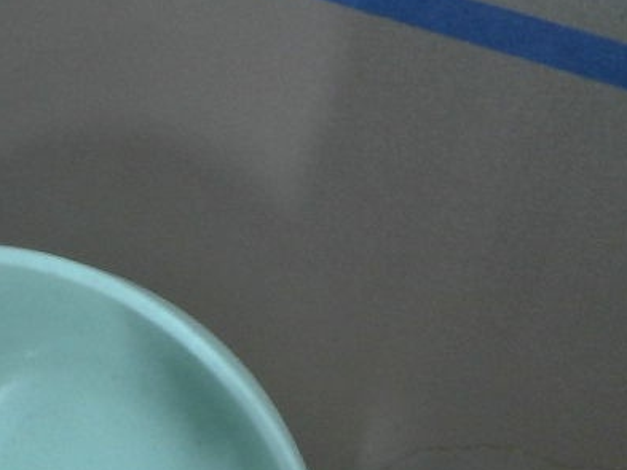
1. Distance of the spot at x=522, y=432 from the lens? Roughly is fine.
18 cm
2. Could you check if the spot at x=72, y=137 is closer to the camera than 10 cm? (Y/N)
N
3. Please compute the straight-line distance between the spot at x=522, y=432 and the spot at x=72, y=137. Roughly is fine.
13 cm
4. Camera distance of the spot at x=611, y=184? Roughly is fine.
17 cm
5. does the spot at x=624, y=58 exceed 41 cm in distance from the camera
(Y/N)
N
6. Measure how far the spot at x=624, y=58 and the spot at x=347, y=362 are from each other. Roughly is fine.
10 cm
